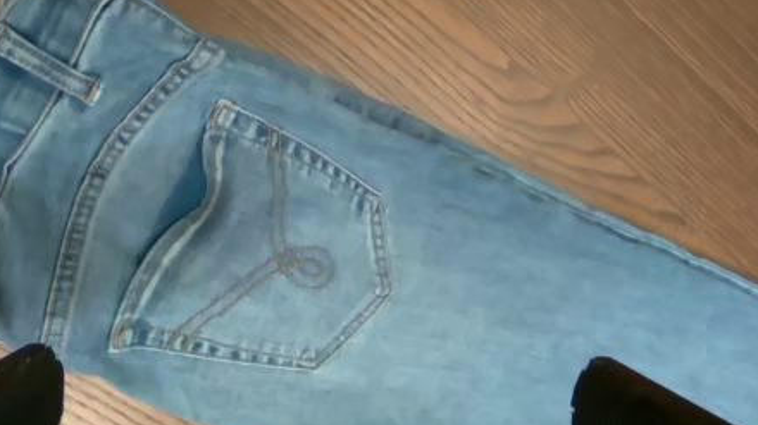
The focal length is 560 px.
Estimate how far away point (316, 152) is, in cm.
34.6
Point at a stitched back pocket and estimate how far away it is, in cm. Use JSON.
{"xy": [269, 255], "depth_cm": 34.2}
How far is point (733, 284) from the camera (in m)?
0.431
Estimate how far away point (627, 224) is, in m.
0.404
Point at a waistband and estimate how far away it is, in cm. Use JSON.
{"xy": [45, 57], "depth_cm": 30.7}
